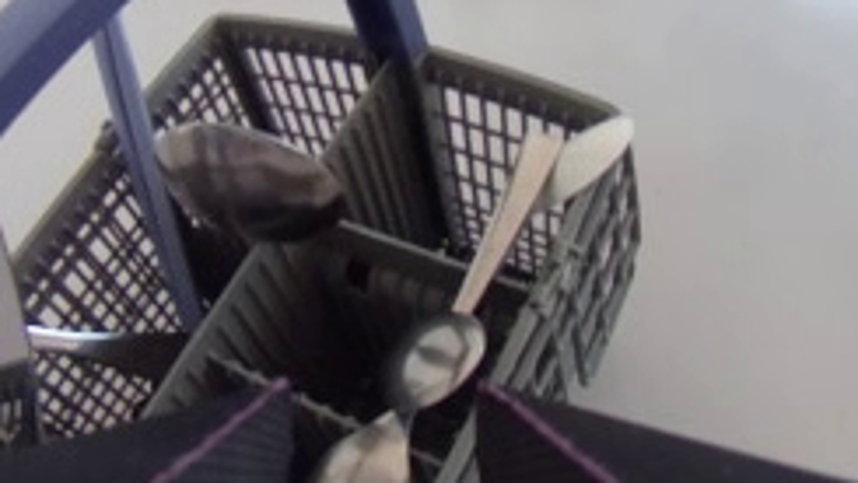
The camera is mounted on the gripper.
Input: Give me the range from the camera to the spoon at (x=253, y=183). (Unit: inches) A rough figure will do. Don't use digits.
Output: seven inches
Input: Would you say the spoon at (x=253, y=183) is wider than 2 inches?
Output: no
